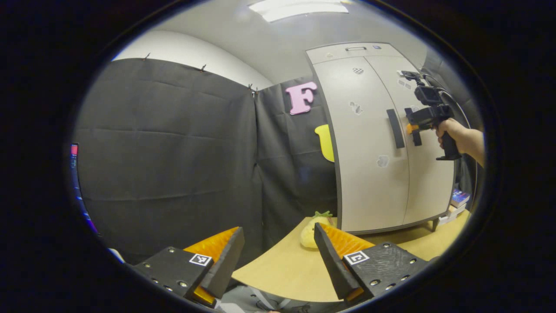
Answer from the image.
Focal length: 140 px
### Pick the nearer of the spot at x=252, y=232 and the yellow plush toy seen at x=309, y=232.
The yellow plush toy seen at x=309, y=232.

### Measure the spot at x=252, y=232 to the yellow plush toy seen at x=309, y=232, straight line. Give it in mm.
576 mm.

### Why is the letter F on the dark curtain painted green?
It's actually pink, not green.

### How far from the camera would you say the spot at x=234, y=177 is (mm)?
932 mm.

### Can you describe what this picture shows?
A fisheye view past two gripper fingers with orange pads shows a pale wooden surface with a yellow object on it, a light-colored cabinet, black curtains with decorations, and a hand holding a black device at the right.

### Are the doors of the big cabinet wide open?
No, they look closed.

